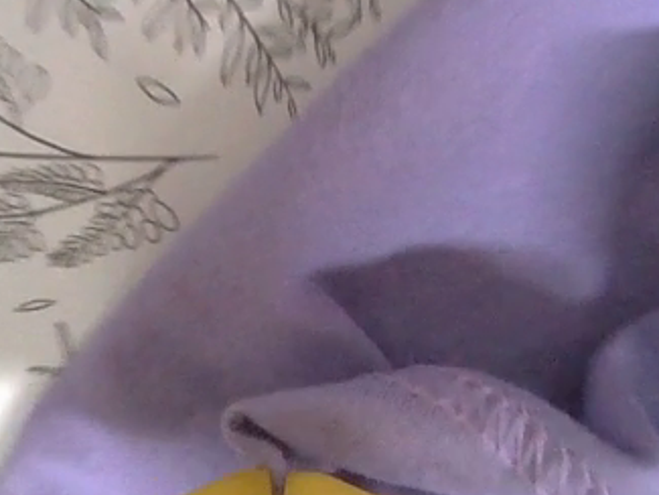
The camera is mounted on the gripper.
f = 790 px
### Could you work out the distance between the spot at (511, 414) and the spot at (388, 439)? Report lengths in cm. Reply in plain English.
Around 1.6 centimeters.

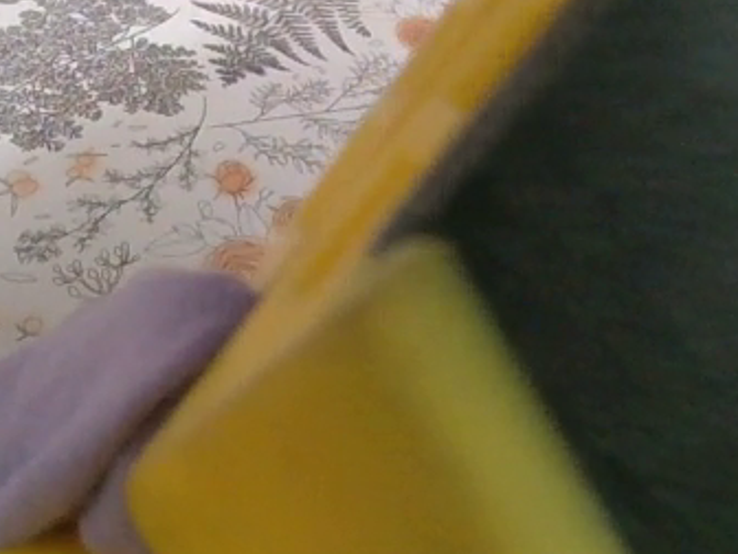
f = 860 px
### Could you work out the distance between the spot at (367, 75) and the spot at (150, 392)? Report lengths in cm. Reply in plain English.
Around 41.6 centimeters.

